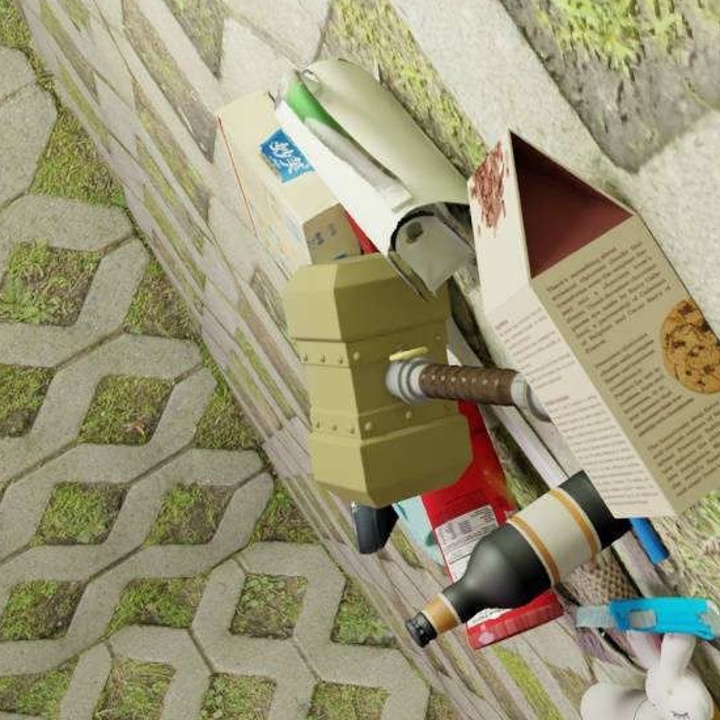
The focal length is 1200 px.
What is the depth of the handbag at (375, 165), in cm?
77.2
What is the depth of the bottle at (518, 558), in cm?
88.8
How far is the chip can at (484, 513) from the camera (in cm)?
104.9
